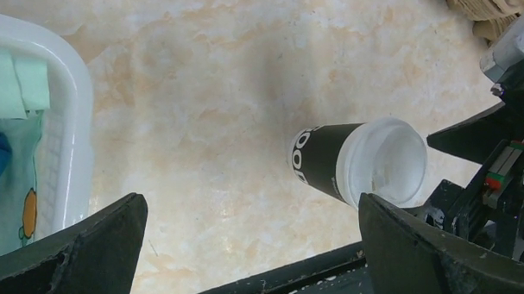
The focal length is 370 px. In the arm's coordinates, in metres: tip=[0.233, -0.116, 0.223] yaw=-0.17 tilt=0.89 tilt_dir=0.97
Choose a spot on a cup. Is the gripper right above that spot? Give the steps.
Cup: at (356, 158)
Going straight down, the gripper lands at: (143, 157)
Offset right in the image ~ 0.148 m
Offset up in the image ~ 0.003 m
Image right, in the arm's axes = (cos(yaw), sin(yaw)) = (cos(-0.17), sin(-0.17)) = (0.986, -0.169)
Image up, in the arm's axes = (-sin(yaw), cos(yaw)) = (0.169, 0.986)
Move = offset right * image right + offset up * image up = 0.148 * (0.986, -0.169) + 0.003 * (0.169, 0.986) = (0.146, -0.022) m
New position = tip + move = (0.233, -0.116) + (0.146, -0.022) = (0.379, -0.138) m
Distance to move = sqrt(0.146**2 + (-0.022)**2) = 0.148 m
Lined up (within 0.02 m)? 0.148 >= 0.02, so no
